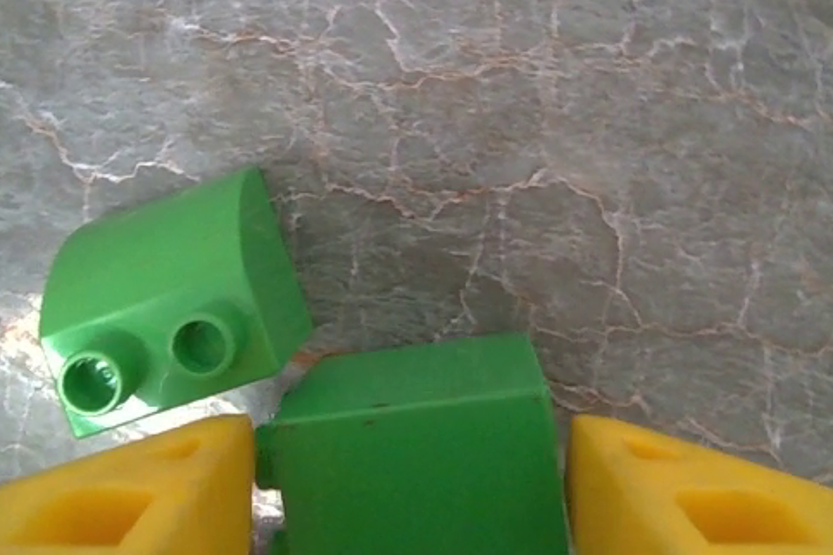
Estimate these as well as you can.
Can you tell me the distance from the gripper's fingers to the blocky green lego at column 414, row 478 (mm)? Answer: 5
